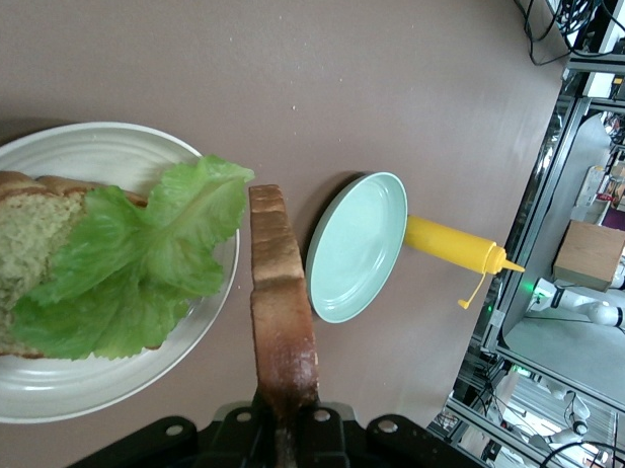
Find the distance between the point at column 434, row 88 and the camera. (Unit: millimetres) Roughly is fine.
~562 mm
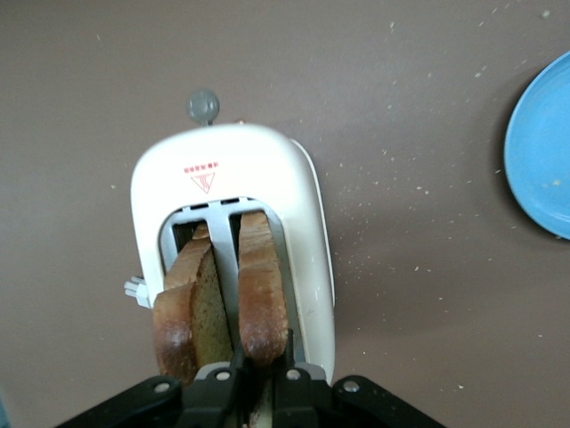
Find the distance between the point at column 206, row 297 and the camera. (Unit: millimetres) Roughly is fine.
~209 mm
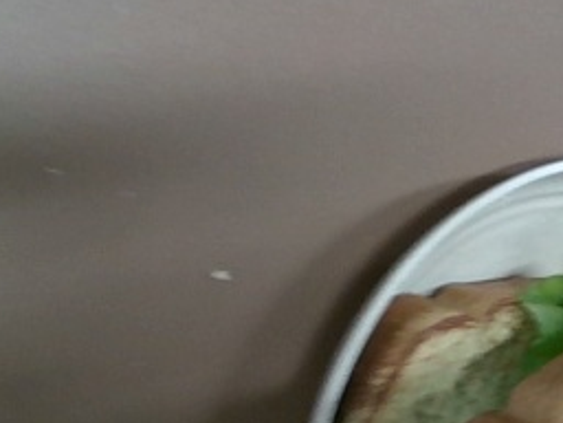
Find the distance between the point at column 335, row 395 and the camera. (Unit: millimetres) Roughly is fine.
~248 mm
